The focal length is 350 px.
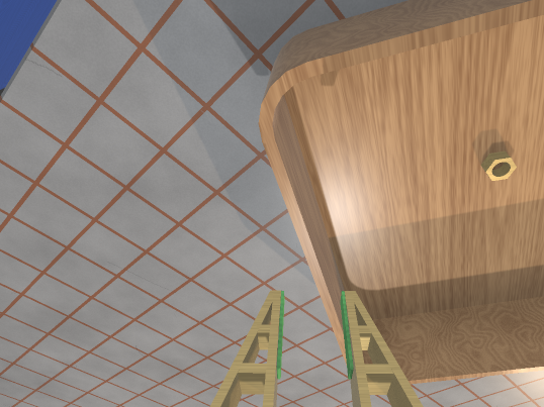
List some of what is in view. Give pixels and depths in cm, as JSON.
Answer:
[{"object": "tray", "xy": [427, 187], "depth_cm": 18.5}, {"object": "nut", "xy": [502, 170], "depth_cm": 17.1}]

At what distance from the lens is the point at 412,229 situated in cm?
20.4

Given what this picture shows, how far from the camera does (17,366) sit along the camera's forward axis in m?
0.35

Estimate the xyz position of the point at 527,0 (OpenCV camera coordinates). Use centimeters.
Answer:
(7.2, -5.7, 9.1)

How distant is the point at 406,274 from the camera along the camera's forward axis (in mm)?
228

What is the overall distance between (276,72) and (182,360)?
285 mm

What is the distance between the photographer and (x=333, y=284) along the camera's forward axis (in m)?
0.19

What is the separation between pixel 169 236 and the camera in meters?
0.23

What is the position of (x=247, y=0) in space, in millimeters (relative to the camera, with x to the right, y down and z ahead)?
(-10, -83, 142)

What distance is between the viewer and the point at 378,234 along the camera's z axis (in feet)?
0.69

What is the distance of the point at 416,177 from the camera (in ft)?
0.59

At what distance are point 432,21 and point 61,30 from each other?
152 mm

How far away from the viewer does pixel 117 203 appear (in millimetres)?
216

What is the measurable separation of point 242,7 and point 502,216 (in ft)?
0.58
